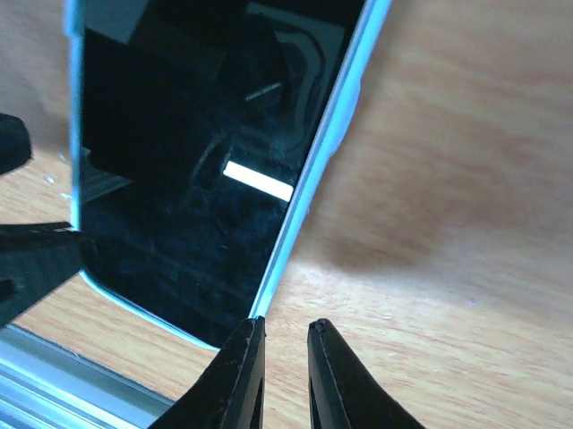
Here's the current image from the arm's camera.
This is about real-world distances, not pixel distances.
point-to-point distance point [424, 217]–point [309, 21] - 58 mm
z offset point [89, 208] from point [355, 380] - 59 mm
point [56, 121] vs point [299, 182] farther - point [56, 121]
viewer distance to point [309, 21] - 78 mm
